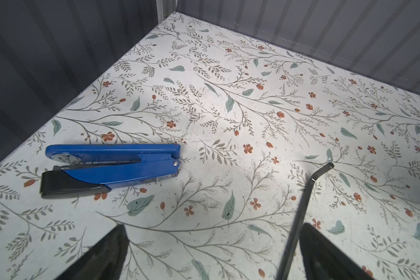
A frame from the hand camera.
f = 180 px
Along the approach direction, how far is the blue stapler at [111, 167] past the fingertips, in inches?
4.1in
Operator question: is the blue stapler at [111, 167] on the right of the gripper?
no
